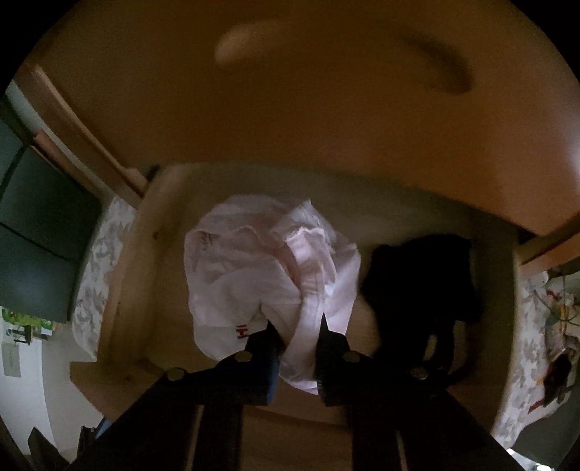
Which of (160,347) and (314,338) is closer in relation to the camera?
(314,338)

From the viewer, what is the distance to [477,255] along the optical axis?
0.175m

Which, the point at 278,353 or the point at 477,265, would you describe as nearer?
the point at 278,353

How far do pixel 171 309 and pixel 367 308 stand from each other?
184 mm

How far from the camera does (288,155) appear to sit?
11.3cm

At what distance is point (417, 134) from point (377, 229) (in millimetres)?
132

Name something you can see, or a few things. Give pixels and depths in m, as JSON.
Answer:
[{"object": "pale pink underwear", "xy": [268, 265], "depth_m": 0.113}, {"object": "open drawer", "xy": [134, 275], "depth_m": 0.182}, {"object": "black garment", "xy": [428, 283], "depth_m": 0.173}]

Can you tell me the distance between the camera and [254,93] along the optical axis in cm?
7.7

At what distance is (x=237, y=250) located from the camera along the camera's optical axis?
124 millimetres

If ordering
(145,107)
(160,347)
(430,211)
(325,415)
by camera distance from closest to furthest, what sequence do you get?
1. (145,107)
2. (325,415)
3. (160,347)
4. (430,211)

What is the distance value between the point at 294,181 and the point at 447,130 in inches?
6.82

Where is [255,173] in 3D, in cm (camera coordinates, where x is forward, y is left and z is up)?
(23.4, 4.2, 9.1)

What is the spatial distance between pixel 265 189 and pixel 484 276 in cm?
24.5

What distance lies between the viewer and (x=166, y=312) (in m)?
0.189

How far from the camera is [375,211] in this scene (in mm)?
208

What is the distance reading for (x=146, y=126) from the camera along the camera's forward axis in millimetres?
100

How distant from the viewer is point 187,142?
114mm

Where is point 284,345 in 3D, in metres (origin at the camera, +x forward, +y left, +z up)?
(0.097, 0.004, -0.042)
